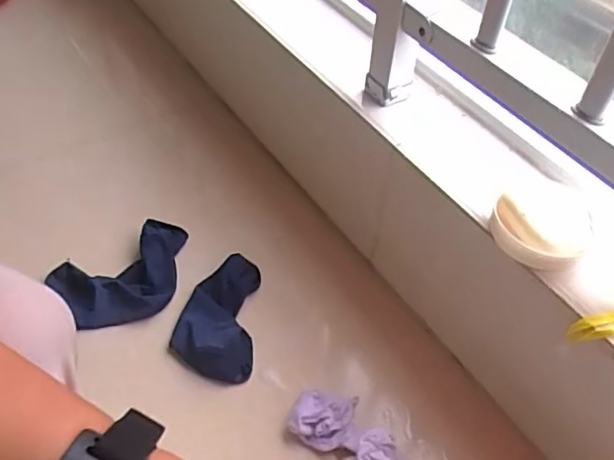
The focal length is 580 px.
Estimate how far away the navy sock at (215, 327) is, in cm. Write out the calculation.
Edges: (235, 253), (222, 383)
True size ≈ 17.2 cm
Size in pixels = sqrt((235 - 222)^2 + (383 - 253)^2) = 131 px
Depth = focal length * true size / size in pixels = 580 * 17.2 / 131 = 76.2 cm
